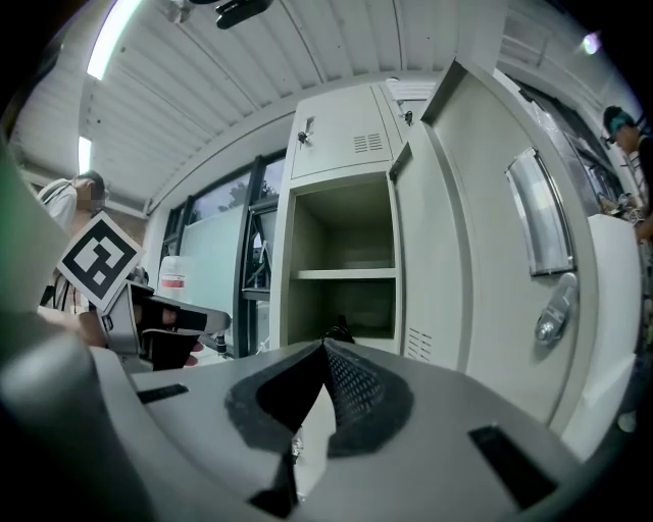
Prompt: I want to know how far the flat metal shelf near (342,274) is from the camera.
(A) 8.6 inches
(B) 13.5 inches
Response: (B) 13.5 inches

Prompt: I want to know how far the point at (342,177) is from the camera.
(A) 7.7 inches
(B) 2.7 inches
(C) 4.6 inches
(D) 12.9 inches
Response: (D) 12.9 inches

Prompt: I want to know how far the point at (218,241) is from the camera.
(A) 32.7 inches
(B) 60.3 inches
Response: (B) 60.3 inches

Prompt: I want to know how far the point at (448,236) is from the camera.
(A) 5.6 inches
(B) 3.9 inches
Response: (A) 5.6 inches

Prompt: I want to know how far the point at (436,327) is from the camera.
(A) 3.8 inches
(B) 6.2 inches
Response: (B) 6.2 inches

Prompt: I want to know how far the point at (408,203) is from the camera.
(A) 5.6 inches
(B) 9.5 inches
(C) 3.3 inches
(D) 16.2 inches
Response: (B) 9.5 inches

